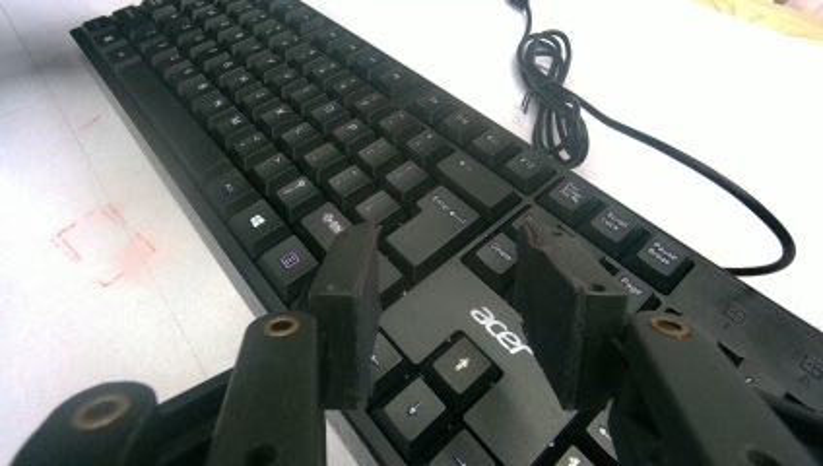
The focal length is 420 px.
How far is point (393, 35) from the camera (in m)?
0.28
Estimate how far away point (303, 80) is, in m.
0.21
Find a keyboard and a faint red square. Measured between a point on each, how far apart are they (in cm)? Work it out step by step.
Keyboard: at (292, 117), depth: about 19.7 cm
Faint red square: at (101, 243), depth: about 18.1 cm
Gap across the image: about 9.8 cm
Depth gap = 19.7 - 18.1 = 1.6 cm
Distance = sqrt(gap across the image^2 + depth gap^2) = sqrt(9.8^2 + 1.6^2) = 9.9 cm
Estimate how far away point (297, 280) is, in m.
0.15
